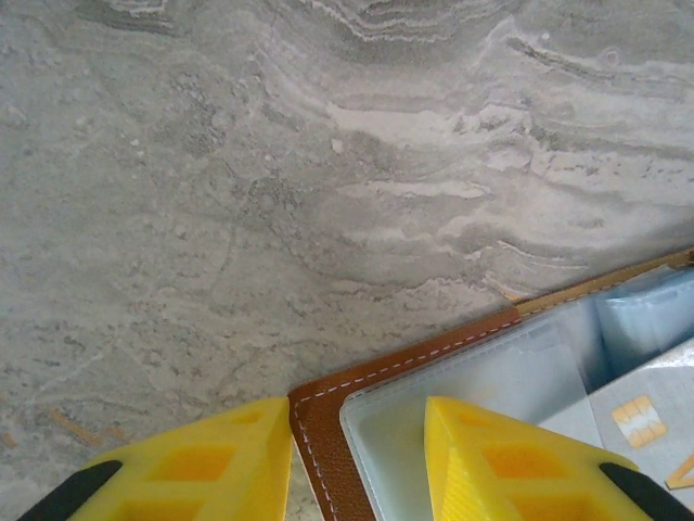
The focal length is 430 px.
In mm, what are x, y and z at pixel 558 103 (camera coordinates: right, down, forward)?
(47, -36, 97)

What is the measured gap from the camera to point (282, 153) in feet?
0.295

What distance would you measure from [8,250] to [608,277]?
13.3cm

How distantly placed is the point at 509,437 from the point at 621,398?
41 mm

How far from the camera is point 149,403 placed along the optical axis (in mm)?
92

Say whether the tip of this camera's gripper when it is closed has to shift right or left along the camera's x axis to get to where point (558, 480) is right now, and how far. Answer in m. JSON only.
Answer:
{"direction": "right", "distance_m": 0.027}

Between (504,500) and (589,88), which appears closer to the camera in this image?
(504,500)

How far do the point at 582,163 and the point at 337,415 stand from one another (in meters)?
0.081

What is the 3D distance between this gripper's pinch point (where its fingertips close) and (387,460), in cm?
1.2

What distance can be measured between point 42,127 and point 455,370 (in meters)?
0.100

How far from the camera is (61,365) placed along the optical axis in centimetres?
8.8

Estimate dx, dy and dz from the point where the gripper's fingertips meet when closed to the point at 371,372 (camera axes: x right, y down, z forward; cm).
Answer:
(0.3, -1.0, 0.3)

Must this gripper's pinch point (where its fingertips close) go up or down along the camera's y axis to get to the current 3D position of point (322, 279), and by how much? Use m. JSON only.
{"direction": "up", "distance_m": 0.031}

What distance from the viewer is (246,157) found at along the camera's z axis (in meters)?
0.089

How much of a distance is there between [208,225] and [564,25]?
3.57 inches

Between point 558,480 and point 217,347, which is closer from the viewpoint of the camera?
point 558,480

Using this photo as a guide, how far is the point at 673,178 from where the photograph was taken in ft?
0.338

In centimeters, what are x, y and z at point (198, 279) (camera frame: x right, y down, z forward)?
(-3.3, 0.4, 9.0)

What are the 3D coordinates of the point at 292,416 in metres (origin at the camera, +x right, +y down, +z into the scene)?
(-0.013, 0.035, 0.095)

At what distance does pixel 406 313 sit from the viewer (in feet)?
0.320

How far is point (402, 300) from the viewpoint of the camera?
9.7 cm

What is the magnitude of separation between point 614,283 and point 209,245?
0.314 feet

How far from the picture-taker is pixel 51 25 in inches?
3.20

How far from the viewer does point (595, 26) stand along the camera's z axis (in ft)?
0.315
